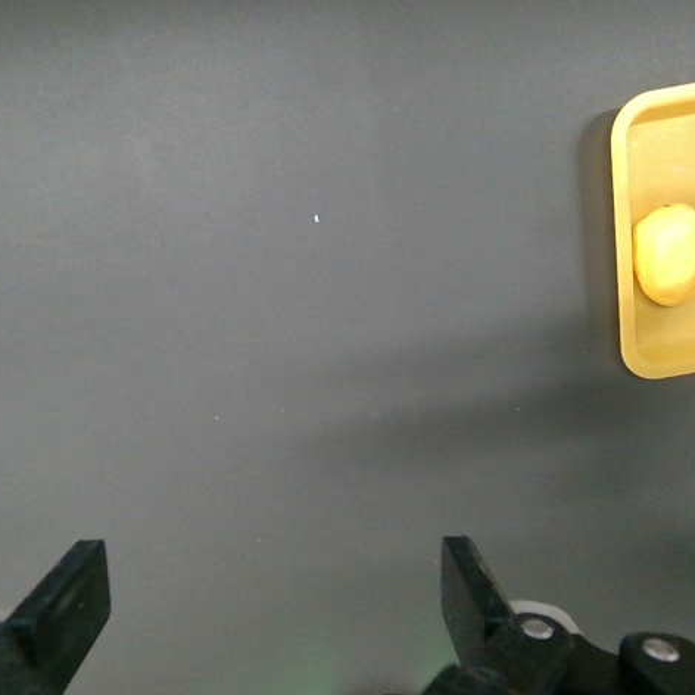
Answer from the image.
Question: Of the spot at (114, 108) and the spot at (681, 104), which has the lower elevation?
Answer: the spot at (114, 108)

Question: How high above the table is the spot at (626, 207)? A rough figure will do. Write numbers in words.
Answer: twenty-nine millimetres

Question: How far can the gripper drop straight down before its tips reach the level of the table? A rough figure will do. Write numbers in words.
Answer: four hundred eight millimetres

